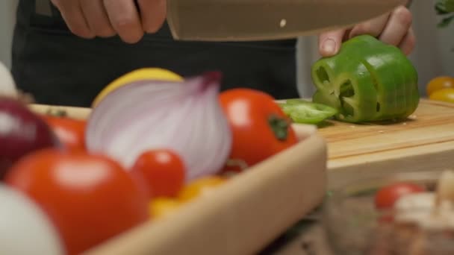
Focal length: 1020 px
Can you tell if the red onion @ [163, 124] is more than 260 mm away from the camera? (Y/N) Y
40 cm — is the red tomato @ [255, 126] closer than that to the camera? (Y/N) N
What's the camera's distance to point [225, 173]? 58.6 cm
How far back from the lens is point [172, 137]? 55.3 cm
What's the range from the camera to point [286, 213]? 56.9 cm
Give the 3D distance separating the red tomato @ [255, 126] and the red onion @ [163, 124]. 7.0 cm
